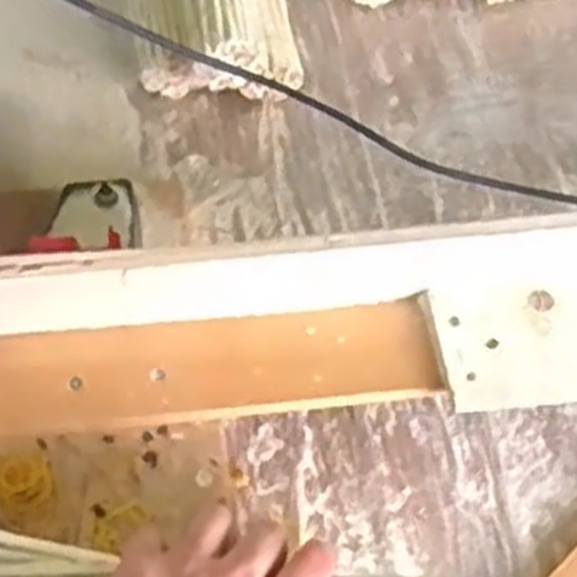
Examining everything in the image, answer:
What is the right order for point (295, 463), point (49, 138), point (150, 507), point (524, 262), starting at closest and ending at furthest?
point (150, 507), point (524, 262), point (295, 463), point (49, 138)

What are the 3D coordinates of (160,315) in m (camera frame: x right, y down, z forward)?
(-0.074, 0.015, 0.620)

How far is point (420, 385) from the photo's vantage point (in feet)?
2.085

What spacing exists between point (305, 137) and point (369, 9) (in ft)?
0.526

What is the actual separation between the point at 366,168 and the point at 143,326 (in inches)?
12.17

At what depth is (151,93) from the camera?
88.9 centimetres

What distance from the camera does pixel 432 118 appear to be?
0.904m

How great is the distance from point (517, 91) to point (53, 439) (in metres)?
0.527

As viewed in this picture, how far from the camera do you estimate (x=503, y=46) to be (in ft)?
3.122

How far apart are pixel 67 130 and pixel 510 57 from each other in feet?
1.294

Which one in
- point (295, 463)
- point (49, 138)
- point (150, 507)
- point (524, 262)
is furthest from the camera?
point (49, 138)

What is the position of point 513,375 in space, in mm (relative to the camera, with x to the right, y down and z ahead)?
(129, 49, 628)

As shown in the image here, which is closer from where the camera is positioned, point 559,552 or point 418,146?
point 559,552

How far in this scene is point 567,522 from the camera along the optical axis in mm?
734

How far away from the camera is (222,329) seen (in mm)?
629

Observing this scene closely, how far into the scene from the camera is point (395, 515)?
0.726 meters

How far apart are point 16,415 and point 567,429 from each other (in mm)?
383

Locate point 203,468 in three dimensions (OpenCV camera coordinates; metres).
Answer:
(-0.048, 0.099, 0.604)

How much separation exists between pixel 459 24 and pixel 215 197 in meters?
0.291

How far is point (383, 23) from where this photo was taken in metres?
0.957

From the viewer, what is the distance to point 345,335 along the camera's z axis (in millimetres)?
639

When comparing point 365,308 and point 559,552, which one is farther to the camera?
point 559,552

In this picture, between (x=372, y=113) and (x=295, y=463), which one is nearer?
(x=295, y=463)
